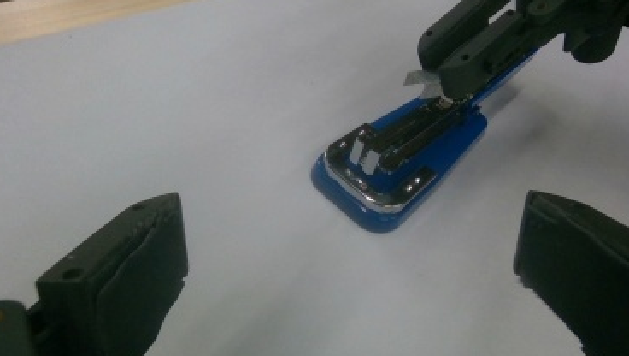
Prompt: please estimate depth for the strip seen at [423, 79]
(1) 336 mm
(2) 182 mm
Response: (2)

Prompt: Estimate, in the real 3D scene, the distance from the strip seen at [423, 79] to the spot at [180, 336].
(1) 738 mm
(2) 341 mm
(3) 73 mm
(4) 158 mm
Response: (4)

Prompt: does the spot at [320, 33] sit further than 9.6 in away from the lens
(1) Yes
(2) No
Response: (1)

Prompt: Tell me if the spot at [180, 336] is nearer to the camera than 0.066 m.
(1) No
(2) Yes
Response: (1)

